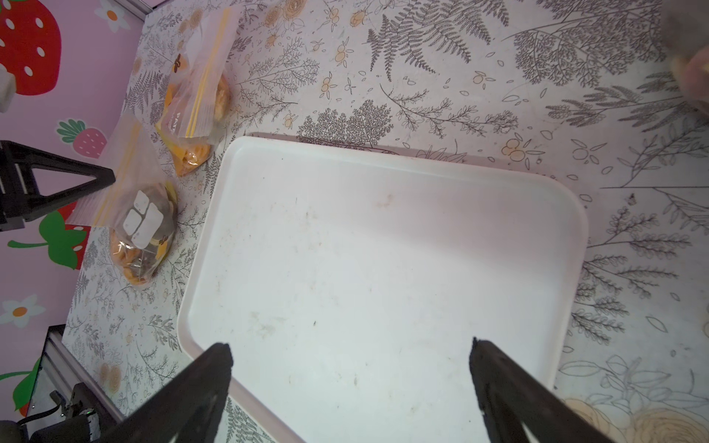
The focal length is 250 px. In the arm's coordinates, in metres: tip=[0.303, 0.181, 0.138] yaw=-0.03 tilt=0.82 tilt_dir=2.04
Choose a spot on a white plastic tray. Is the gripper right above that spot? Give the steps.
White plastic tray: at (383, 230)
Going straight down, the gripper lands at: (420, 317)
Gap right in the picture ≈ -0.029 m
Gap up in the picture ≈ 0.069 m
Picture right, in the arm's axes = (cos(yaw), sin(yaw)) = (cos(-0.03), sin(-0.03)) = (1.000, -0.030)
Picture up, in the arm's axes = (-sin(yaw), cos(yaw)) = (0.030, 1.000)
Move = gap right × picture right + gap up × picture up = -0.029 × (1.000, -0.030) + 0.069 × (0.030, 1.000) = (-0.027, 0.070) m
Target = tip + move = (0.303, 0.181) + (-0.027, 0.070) = (0.276, 0.251) m
Length of the move = √((-0.027)² + 0.070²) = 0.075 m
Lined up (within 0.02 m)? 0.075 ≥ 0.02, so no
